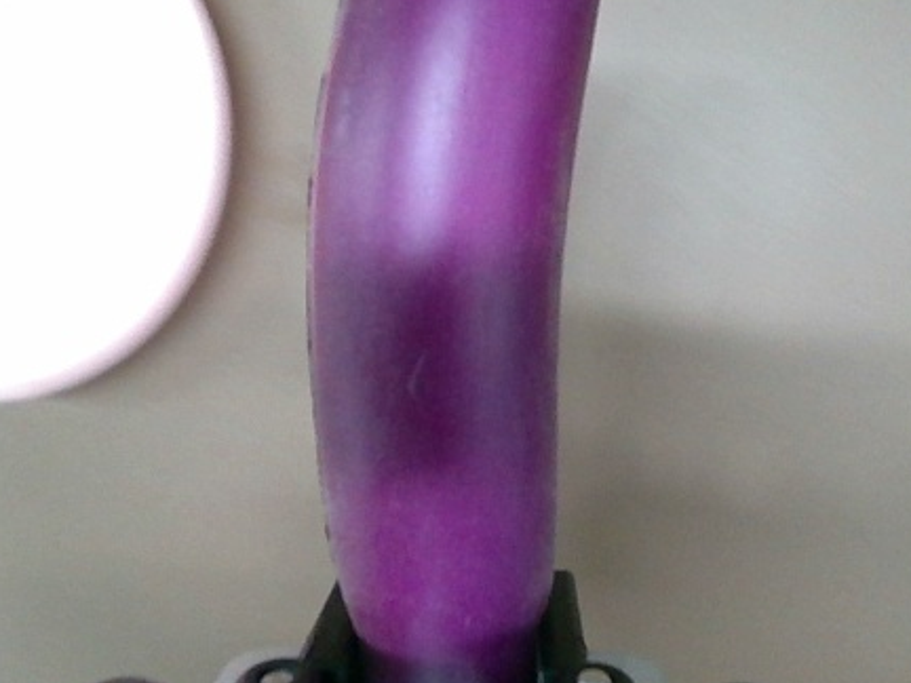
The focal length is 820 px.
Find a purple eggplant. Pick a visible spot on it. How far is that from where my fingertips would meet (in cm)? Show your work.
Where the fingertips would meet: pixel (455, 615), depth: about 16.4 cm
Purple eggplant: pixel (469, 3), depth: about 8.8 cm
Ahead = object depth - fingertip depth = 8.8 - 16.4 = -7.6 cm
Right of the fingertips: about 0.6 cm
Down from the fingertips: about -9.5 cm
Distance = sqrt(ahead^2 + right^2 + down^2) = sqrt((-7.6)^2 + 0.6^2 + (-9.5)^2) = 12.2 cm
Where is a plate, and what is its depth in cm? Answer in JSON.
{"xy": [70, 133], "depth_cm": 30.1}
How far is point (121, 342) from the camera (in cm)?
29.2
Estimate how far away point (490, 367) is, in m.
0.100
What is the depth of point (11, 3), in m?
0.298
